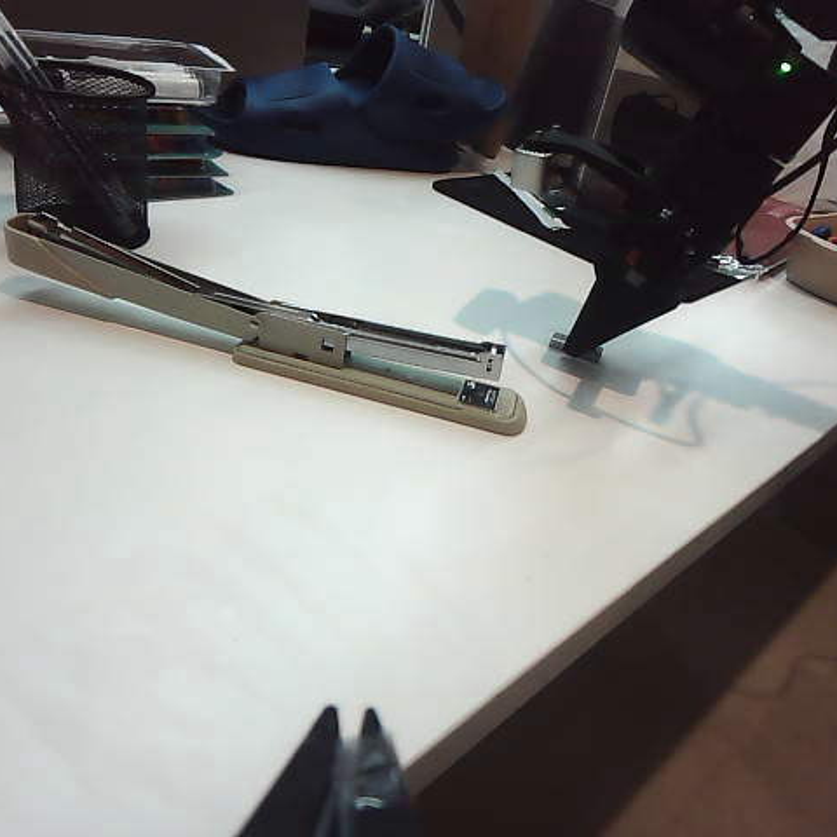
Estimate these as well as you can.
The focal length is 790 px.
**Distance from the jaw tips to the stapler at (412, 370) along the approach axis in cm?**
32.5 cm ahead.

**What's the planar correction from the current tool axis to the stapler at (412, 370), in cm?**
Go 0.1 cm left and 10.5 cm down.

